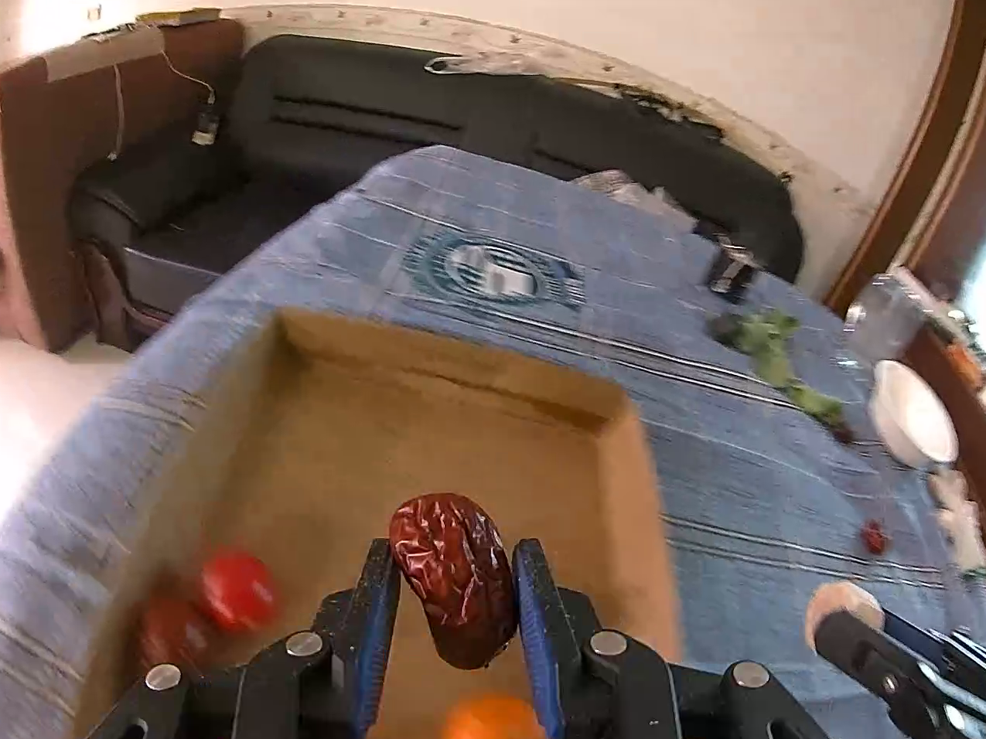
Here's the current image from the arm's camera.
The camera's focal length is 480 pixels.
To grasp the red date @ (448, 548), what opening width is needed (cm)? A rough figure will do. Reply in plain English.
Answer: A grasp on the red date @ (448, 548) requires a jaw opening of about 2 cm.
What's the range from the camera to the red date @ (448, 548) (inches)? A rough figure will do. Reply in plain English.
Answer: Along the camera's viewing axis, the red date @ (448, 548) is 4 in out.
